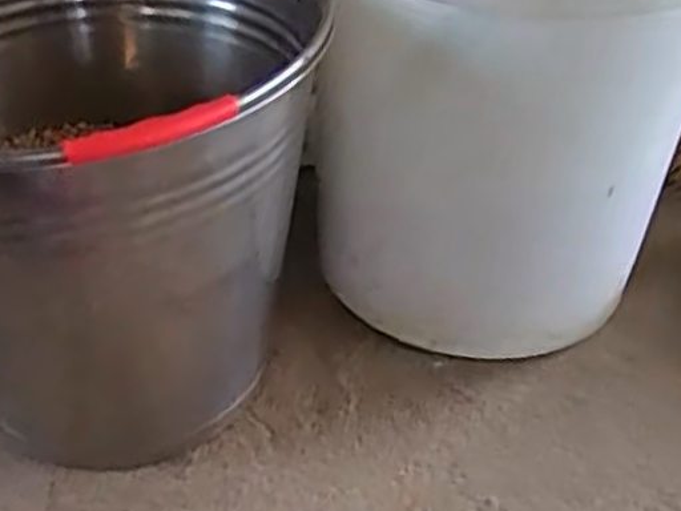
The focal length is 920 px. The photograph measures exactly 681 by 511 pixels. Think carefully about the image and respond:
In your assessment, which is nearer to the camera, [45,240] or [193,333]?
[45,240]

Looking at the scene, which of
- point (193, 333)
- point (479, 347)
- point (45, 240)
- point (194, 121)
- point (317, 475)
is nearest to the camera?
point (194, 121)

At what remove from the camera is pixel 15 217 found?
1.634ft

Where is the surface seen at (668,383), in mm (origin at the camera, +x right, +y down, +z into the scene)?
(257, 101, 755)

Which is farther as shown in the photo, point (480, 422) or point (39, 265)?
point (480, 422)

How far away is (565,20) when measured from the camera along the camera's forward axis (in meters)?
0.56

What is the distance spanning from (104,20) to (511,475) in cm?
45.0

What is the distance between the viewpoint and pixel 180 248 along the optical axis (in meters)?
0.51

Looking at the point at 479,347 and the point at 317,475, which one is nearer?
the point at 317,475

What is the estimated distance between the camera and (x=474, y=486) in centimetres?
66.8

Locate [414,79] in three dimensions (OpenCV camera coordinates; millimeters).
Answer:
(50, -121, 632)

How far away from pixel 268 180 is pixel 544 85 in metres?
0.20

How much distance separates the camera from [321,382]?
2.440 feet

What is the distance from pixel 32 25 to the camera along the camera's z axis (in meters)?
0.66

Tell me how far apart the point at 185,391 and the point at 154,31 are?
0.898 feet

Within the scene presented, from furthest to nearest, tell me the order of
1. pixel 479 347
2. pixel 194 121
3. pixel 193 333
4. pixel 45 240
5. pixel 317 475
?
pixel 479 347 → pixel 317 475 → pixel 193 333 → pixel 45 240 → pixel 194 121

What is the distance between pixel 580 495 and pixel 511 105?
0.27m

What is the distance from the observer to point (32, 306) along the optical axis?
1.761 ft

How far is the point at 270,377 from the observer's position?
74.8 centimetres

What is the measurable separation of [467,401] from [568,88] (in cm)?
25.5

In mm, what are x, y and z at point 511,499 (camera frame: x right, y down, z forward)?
(117, 169, 655)

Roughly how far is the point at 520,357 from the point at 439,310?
7.5 cm

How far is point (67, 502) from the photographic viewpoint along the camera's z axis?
64.1 centimetres
